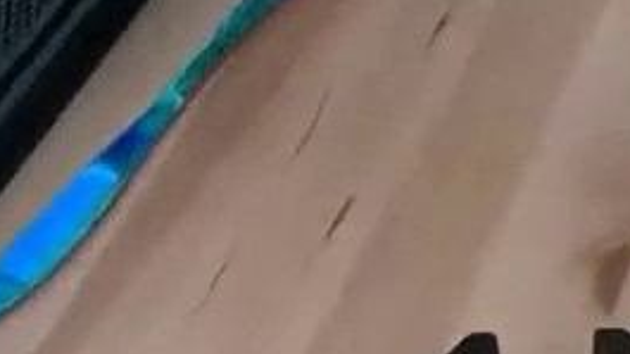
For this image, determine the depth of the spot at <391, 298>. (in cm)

roughly 25.7 cm

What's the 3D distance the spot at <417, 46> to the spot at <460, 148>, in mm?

roughly 51 mm

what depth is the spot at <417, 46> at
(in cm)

roughly 30.8 cm

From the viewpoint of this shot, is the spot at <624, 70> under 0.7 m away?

yes

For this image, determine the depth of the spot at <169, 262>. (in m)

roughly 0.288 m

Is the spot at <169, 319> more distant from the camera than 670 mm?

no

